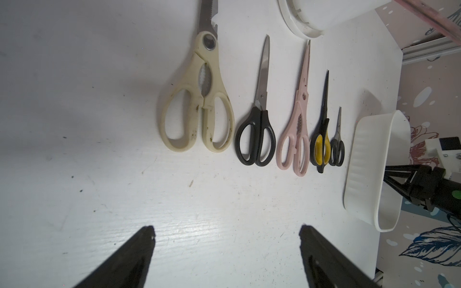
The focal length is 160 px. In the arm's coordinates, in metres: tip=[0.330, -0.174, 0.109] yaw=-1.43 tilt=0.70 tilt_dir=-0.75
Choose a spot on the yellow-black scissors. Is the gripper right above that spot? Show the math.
Yellow-black scissors: at (320, 148)
Where the gripper would land: (179, 186)
Offset right in the picture ~ 0.253 m
Offset up in the picture ~ 0.026 m
Picture right, in the arm's axes = (cos(yaw), sin(yaw)) = (cos(-1.43), sin(-1.43)) = (0.140, -0.990)
Picture up, in the arm's axes = (-sin(yaw), cos(yaw)) = (0.990, 0.140)
Move = offset right * picture right + offset up * picture up = 0.253 * (0.140, -0.990) + 0.026 * (0.990, 0.140) = (0.061, -0.247) m
Target = tip + move = (0.330, -0.174) + (0.061, -0.247) = (0.391, -0.421) m
Distance to move = sqrt(0.061**2 + (-0.247)**2) = 0.254 m
Lined up (within 0.02 m)? 0.254 >= 0.02, so no
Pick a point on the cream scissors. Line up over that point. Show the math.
Cream scissors: at (205, 55)
Where the gripper would land: (179, 186)
Offset right in the picture ~ 0.025 m
Offset up in the picture ~ 0.130 m
Picture right, in the arm's axes = (cos(yaw), sin(yaw)) = (cos(-1.43), sin(-1.43)) = (0.140, -0.990)
Picture up, in the arm's axes = (-sin(yaw), cos(yaw)) = (0.990, 0.140)
Move = offset right * picture right + offset up * picture up = 0.025 * (0.140, -0.990) + 0.130 * (0.990, 0.140) = (0.132, -0.007) m
Target = tip + move = (0.330, -0.174) + (0.132, -0.007) = (0.462, -0.181) m
Distance to move = sqrt(0.132**2 + (-0.007)**2) = 0.132 m
Lined up before moving (within 0.02 m)? 0.132 >= 0.02, so no
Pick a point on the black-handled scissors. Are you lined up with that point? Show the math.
Black-handled scissors: at (336, 159)
Where the gripper would land: (179, 186)
Offset right in the picture ~ 0.323 m
Offset up in the picture ~ 0.000 m
Picture right, in the arm's axes = (cos(yaw), sin(yaw)) = (cos(-1.43), sin(-1.43)) = (0.140, -0.990)
Picture up, in the arm's axes = (-sin(yaw), cos(yaw)) = (0.990, 0.140)
Move = offset right * picture right + offset up * picture up = 0.323 * (0.140, -0.990) + 0.000 * (0.990, 0.140) = (0.045, -0.320) m
Target = tip + move = (0.330, -0.174) + (0.045, -0.320) = (0.375, -0.494) m
Distance to move = sqrt(0.045**2 + (-0.320)**2) = 0.323 m
Lined up (within 0.02 m)? 0.323 >= 0.02, so no
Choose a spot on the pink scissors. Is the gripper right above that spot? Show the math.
Pink scissors: at (295, 131)
Where the gripper would land: (179, 186)
Offset right in the picture ~ 0.183 m
Offset up in the picture ~ 0.055 m
Picture right, in the arm's axes = (cos(yaw), sin(yaw)) = (cos(-1.43), sin(-1.43)) = (0.140, -0.990)
Picture up, in the arm's axes = (-sin(yaw), cos(yaw)) = (0.990, 0.140)
Move = offset right * picture right + offset up * picture up = 0.183 * (0.140, -0.990) + 0.055 * (0.990, 0.140) = (0.080, -0.173) m
Target = tip + move = (0.330, -0.174) + (0.080, -0.173) = (0.410, -0.347) m
Distance to move = sqrt(0.080**2 + (-0.173)**2) = 0.191 m
Lined up (within 0.02 m)? 0.191 >= 0.02, so no
